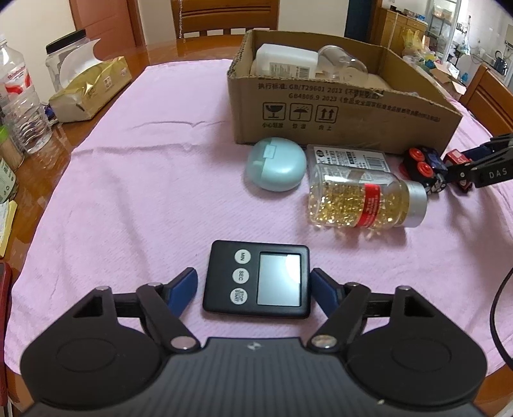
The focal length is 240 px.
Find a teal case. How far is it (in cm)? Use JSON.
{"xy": [275, 164], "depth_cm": 18.8}
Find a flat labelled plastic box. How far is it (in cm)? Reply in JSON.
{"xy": [349, 159], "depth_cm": 20.9}
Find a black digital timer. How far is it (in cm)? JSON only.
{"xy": [256, 280], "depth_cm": 14.7}
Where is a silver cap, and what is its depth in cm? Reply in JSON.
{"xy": [416, 204], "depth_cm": 15.0}
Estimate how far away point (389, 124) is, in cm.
19.3
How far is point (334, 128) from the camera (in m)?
0.206
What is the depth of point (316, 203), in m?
0.170
